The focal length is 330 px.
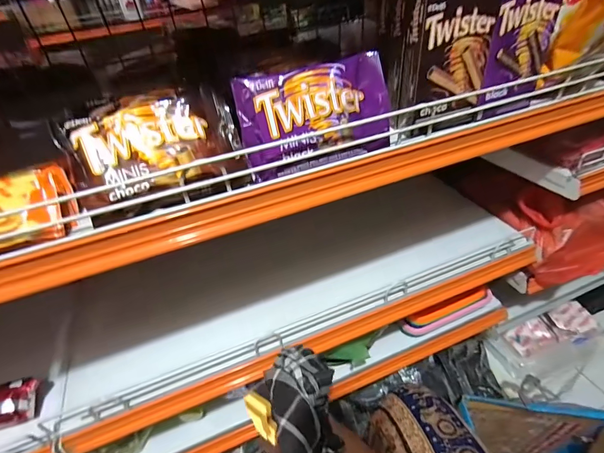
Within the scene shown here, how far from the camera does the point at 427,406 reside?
0.513 metres

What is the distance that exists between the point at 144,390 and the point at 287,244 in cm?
49.4

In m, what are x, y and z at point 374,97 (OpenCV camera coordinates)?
(0.076, -0.136, 0.359)

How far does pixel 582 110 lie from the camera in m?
0.495

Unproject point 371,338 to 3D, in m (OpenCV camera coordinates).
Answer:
(0.144, 0.233, 0.674)

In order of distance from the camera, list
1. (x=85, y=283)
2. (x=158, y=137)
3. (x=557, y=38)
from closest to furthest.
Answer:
(x=158, y=137)
(x=557, y=38)
(x=85, y=283)

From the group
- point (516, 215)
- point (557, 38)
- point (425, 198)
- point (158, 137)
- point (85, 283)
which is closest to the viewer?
point (158, 137)

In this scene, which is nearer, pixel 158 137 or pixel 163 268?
pixel 158 137

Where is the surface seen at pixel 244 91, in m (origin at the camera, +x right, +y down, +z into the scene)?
(-0.054, -0.126, 0.318)

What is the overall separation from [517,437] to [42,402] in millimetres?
929

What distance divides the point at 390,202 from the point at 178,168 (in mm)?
638

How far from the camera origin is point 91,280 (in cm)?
62.1

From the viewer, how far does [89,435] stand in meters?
0.470

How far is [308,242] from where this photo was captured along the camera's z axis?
90.0 cm

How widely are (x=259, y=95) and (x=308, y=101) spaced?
0.160ft

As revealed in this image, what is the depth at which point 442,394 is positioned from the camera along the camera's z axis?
84.3 cm

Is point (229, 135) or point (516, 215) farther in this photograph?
point (516, 215)

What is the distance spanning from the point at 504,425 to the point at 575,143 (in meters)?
0.609

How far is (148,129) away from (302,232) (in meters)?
0.620

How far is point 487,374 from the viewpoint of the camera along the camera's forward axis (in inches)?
34.14

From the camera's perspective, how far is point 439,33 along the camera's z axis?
338mm

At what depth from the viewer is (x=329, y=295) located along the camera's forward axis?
0.901 meters

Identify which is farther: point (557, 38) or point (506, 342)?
point (506, 342)
